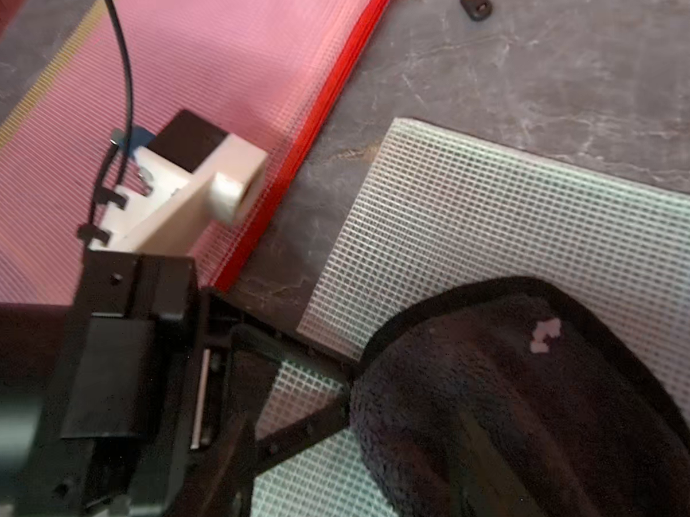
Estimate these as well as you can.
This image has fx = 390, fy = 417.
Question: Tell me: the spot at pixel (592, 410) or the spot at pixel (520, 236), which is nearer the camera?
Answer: the spot at pixel (592, 410)

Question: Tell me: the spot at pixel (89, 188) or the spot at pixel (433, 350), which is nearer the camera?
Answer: the spot at pixel (433, 350)

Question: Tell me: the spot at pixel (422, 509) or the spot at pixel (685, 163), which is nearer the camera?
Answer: the spot at pixel (422, 509)

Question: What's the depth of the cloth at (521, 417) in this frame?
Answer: 0.143 metres

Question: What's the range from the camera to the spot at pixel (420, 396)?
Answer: 0.152 metres

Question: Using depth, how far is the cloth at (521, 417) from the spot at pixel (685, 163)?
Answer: 0.120 metres

